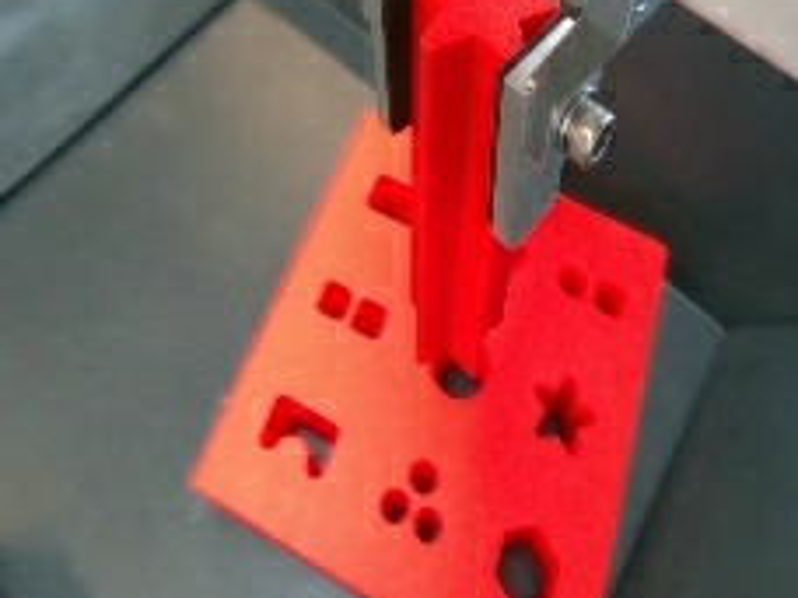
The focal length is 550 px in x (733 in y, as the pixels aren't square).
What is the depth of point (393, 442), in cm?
32.2
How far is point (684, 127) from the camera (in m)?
0.365
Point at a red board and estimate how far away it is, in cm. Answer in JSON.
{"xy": [425, 501], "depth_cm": 30.9}
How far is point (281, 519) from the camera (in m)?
0.305
